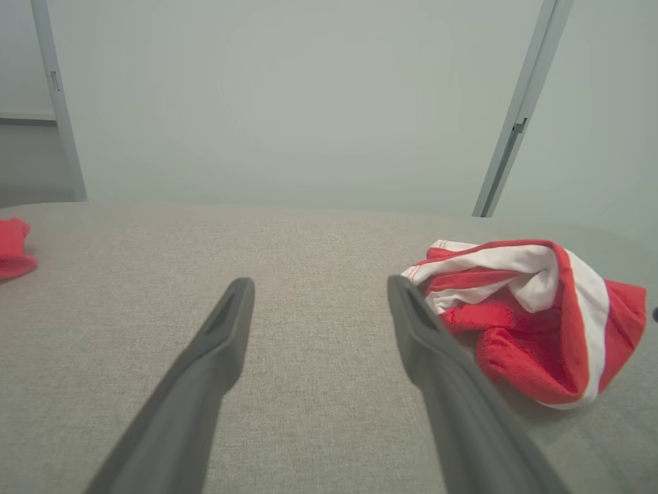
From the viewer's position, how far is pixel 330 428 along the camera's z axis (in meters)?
0.200

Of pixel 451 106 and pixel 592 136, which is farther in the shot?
pixel 592 136

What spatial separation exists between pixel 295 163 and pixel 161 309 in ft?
1.850

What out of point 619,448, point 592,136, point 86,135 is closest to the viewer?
point 619,448

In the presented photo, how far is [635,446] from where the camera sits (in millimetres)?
213

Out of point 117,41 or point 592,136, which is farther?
point 592,136

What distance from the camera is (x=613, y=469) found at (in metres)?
0.199

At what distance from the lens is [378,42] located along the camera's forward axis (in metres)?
0.677

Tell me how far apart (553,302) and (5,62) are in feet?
11.263

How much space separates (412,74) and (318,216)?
439 millimetres

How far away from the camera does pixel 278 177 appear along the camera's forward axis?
0.784 metres

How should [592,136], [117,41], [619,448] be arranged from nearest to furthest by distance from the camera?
[619,448], [117,41], [592,136]

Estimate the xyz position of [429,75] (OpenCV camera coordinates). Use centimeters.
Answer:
(21.0, -36.0, 71.9)

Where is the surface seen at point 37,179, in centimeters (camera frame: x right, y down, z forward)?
(-141.9, -33.0, 160.0)

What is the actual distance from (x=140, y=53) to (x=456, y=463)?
0.790 meters

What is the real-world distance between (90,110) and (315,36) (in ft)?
1.530

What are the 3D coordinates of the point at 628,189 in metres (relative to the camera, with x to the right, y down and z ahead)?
(0.844, -0.162, 0.933)

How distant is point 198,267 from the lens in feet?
1.046

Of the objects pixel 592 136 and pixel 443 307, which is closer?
pixel 443 307

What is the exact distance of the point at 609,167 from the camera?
891 millimetres

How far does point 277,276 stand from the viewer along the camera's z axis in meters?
0.319

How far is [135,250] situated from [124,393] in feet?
0.574

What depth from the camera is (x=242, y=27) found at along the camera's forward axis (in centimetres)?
63.2
